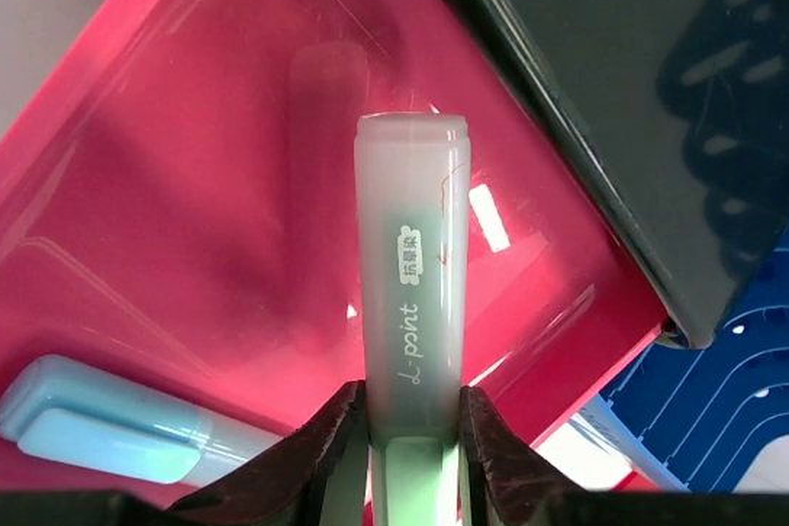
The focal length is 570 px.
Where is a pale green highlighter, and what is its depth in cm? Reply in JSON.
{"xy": [412, 257], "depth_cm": 11.1}
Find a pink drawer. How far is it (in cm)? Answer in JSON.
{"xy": [202, 196], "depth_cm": 12.7}
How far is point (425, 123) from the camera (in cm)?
10.2
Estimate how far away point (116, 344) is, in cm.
13.6
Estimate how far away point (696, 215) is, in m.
0.141
